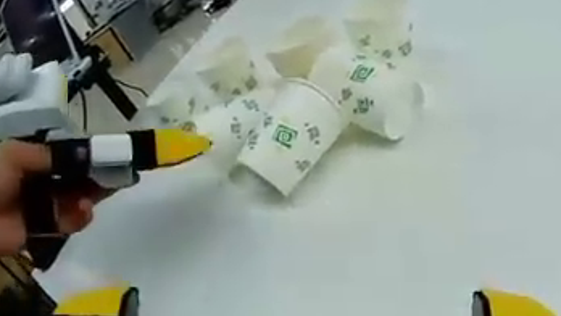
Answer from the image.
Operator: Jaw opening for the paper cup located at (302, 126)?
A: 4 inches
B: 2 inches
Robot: B
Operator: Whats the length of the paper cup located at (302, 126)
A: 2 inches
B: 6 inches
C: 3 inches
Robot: C
